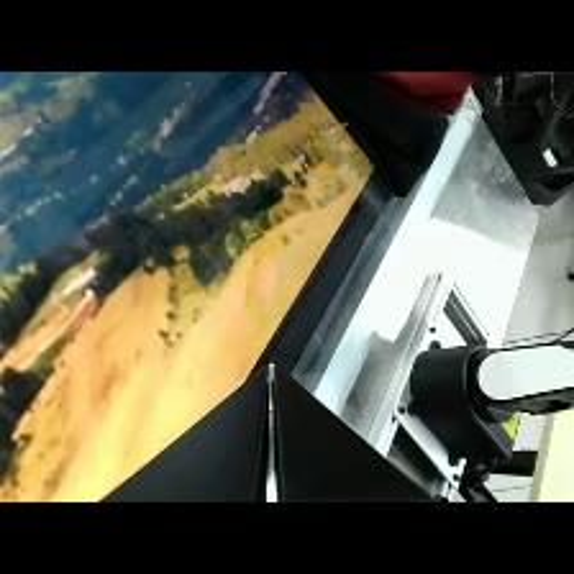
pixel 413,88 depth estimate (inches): 31.7
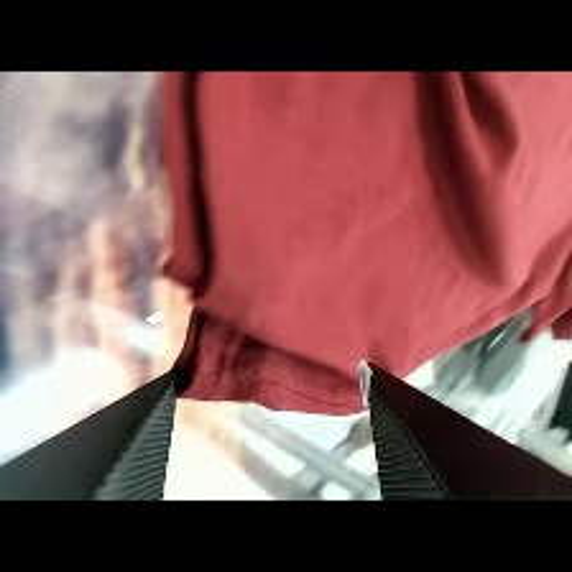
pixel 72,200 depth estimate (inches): 6.9
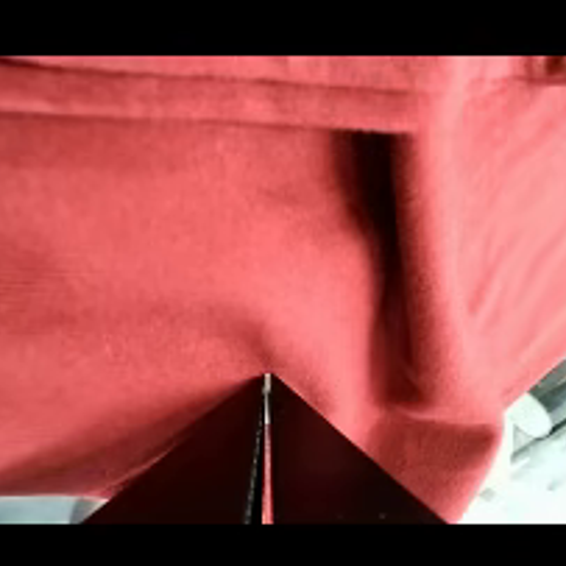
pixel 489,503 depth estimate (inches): 16.6
